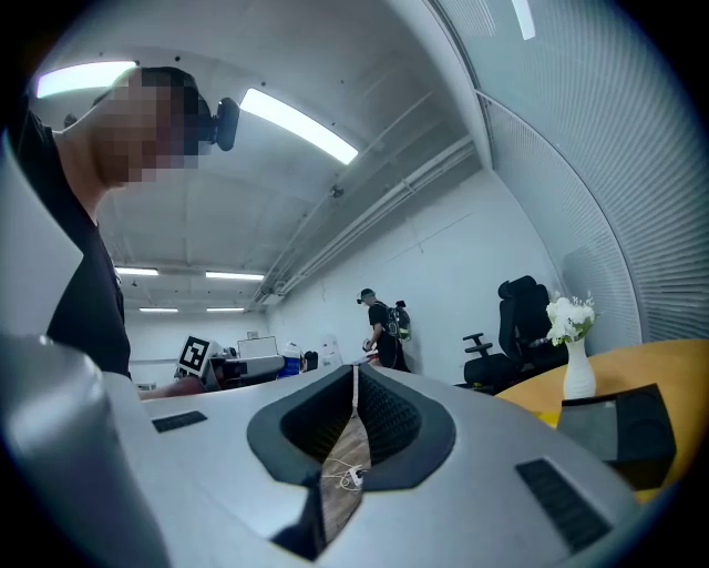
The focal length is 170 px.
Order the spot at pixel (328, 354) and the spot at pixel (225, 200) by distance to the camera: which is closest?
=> the spot at pixel (225, 200)
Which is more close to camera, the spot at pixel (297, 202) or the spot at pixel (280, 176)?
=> the spot at pixel (280, 176)
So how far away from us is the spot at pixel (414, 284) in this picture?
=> 2.36 metres
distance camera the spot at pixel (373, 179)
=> 2.66 metres
